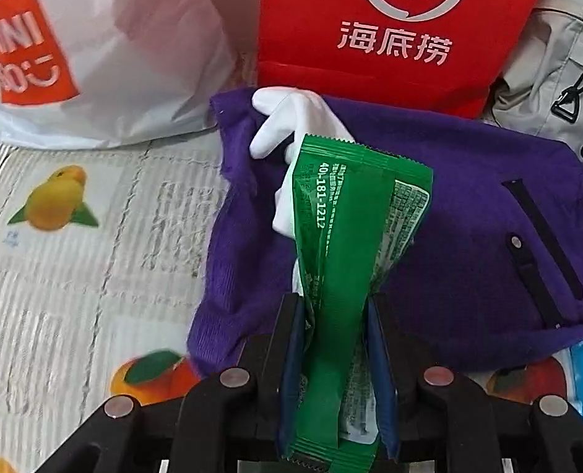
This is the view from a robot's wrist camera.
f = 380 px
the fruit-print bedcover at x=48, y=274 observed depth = 23.9 cm.
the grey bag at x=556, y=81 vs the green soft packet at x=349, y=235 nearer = The green soft packet.
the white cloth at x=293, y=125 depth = 24.0 cm.
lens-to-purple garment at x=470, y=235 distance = 28.8 cm.
